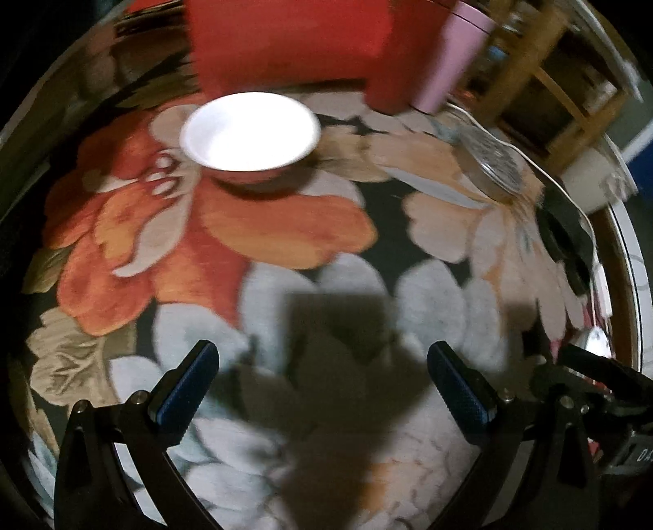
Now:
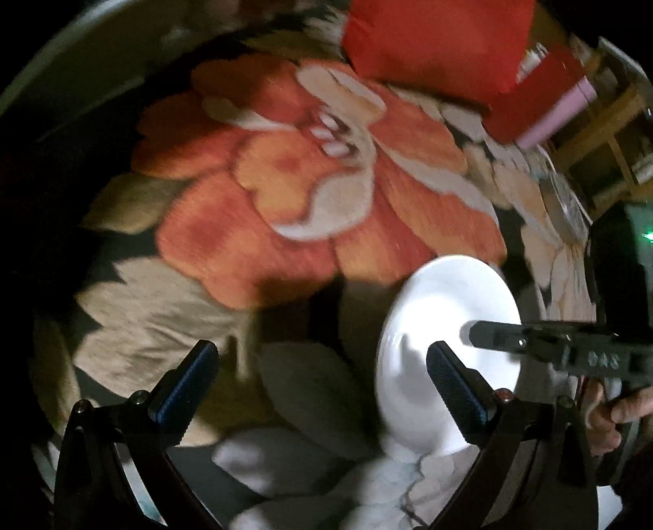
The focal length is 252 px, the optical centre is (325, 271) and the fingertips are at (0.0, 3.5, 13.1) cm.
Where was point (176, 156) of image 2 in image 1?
[65, 229]
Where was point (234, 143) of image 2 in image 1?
[96, 208]
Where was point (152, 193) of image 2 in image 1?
[54, 260]
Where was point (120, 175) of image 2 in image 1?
[37, 252]
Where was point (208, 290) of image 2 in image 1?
[81, 325]
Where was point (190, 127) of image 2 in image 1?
[73, 202]
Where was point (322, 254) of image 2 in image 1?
[142, 284]
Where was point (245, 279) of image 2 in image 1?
[98, 314]
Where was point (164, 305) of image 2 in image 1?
[64, 338]
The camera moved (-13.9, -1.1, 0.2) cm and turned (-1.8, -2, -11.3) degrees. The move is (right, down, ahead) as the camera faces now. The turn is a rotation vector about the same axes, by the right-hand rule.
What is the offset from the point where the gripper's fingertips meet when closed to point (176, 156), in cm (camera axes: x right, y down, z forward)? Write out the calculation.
Same point in image 1: (65, 229)
Lens distortion: too large to triangulate
Depth by eye: about 15.7 cm
Right of the camera: about -11.7 cm
Down from the camera: about -9.1 cm
Offset = (right, down, depth) - fingertips = (-11.7, -9.1, 15.7) - (0.0, 3.5, 13.1) = (-11.7, -12.6, 2.6) cm
Between the fingers? no
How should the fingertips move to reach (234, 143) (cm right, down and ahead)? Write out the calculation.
Same point in image 1: (96, 208)
Lens distortion: too large to triangulate
Depth by eye: about 17.3 cm
Right of the camera: about -7.3 cm
Down from the camera: about -10.3 cm
Offset = (right, down, depth) - fingertips = (-7.3, -10.3, 17.3) - (0.0, 3.5, 13.1) = (-7.3, -13.8, 4.2) cm
Between the fingers? no
